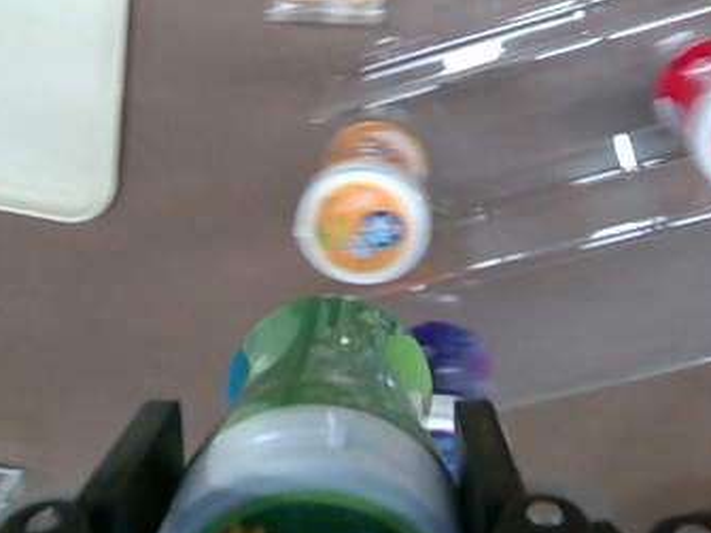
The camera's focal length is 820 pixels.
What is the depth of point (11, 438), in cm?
61.5
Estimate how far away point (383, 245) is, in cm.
35.9
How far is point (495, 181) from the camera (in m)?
0.521
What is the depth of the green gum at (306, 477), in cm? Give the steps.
True size ≈ 4.3 cm
Edge pixels: (185, 477), (451, 477)
Apparent size = 451 - 185 = 266 px
Depth = focal length × true size / apparent size = 820 × 4.3 / 266 = 13.3 cm
